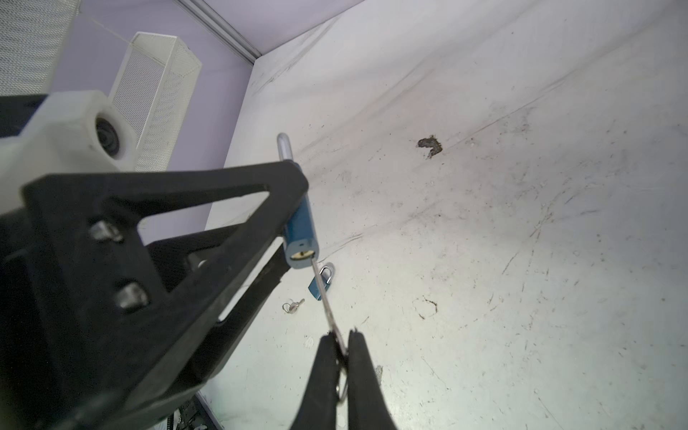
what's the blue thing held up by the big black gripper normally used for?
it's used to lock things shut so they can't be opened without a key.

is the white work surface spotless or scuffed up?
scuffed and marked

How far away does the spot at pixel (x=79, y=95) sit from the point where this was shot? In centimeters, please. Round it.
The spot at pixel (x=79, y=95) sits about 11 cm away.

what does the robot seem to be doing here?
working a key into a padlock

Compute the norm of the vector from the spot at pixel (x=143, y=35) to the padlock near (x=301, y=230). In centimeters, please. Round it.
About 58 cm apart.

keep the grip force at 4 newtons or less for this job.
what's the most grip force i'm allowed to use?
4 newtons

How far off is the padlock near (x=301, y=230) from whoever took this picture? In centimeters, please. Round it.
I'd say 10 cm.

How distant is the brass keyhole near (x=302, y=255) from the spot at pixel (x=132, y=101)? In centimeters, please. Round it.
My estimate is 59 cm.

